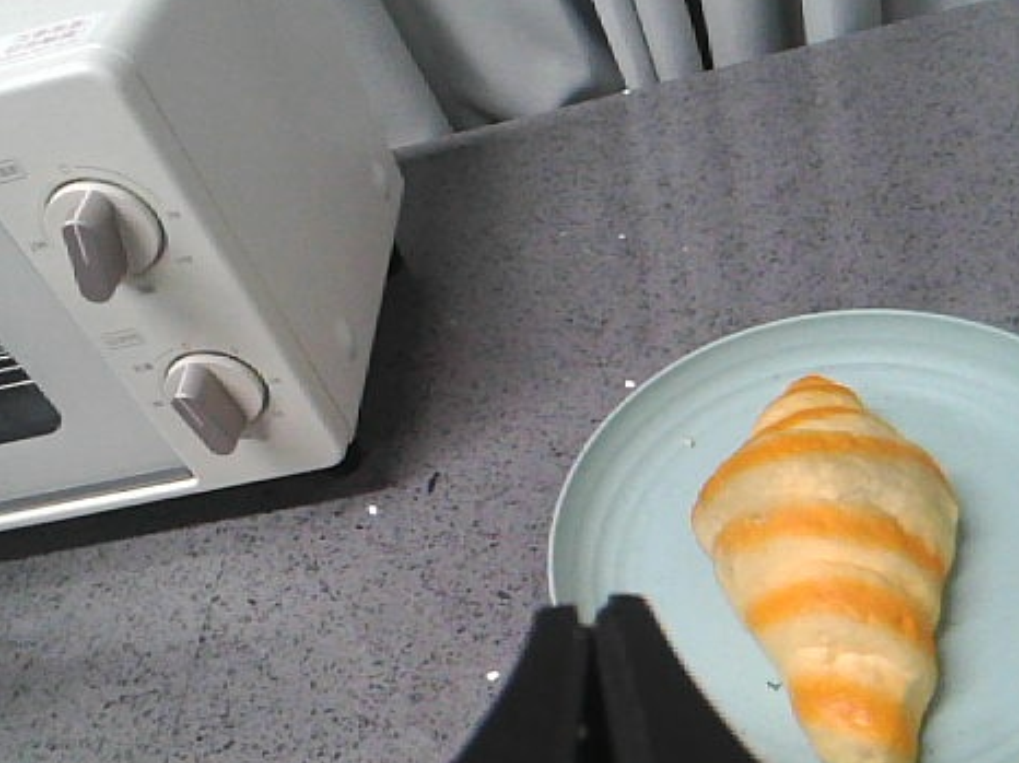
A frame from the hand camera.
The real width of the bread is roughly 2.9 inches.
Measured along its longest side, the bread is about 4.4 inches.
